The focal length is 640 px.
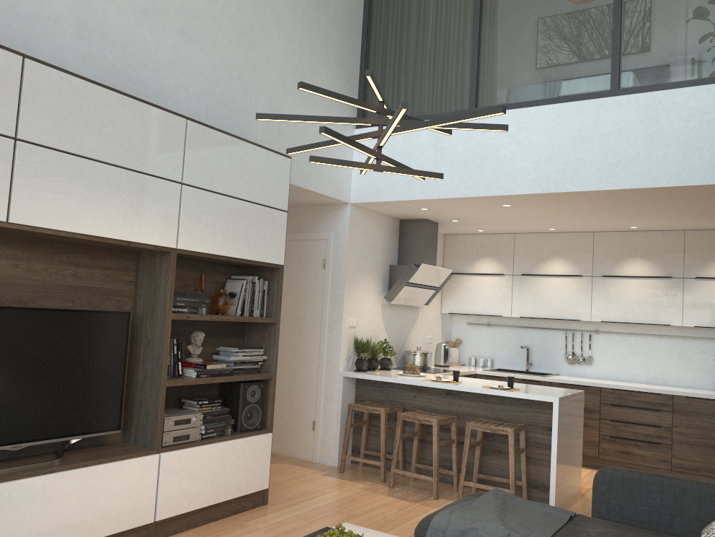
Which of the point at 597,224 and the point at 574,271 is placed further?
the point at 574,271

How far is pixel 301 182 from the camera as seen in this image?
5.32 m

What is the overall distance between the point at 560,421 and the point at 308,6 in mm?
3912

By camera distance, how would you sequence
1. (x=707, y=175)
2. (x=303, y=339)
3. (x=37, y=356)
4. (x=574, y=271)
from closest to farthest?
(x=37, y=356), (x=707, y=175), (x=303, y=339), (x=574, y=271)

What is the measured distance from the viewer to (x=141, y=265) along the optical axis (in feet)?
12.8

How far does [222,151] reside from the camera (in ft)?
13.4

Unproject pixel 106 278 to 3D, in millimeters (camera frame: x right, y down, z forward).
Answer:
(-1472, 57, 3748)

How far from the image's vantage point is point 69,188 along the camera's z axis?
3186 millimetres

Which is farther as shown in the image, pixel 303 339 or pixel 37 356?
pixel 303 339

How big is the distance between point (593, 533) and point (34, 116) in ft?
10.8

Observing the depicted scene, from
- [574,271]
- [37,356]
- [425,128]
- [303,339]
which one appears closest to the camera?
[425,128]

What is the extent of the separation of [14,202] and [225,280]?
5.87 ft

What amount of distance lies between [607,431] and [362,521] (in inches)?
123

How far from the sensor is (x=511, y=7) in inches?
209

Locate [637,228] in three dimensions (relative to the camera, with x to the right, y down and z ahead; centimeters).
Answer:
(279, -40, 637)

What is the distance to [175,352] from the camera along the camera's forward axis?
3903mm

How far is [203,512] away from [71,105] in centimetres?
252

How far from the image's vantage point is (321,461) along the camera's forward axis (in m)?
5.84

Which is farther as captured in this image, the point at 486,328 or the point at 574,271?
the point at 486,328

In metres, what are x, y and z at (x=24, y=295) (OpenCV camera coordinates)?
(-1.74, 0.14, 3.34)

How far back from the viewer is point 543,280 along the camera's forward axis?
699cm

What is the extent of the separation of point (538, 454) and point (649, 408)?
171 cm

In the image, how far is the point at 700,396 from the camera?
5830 mm
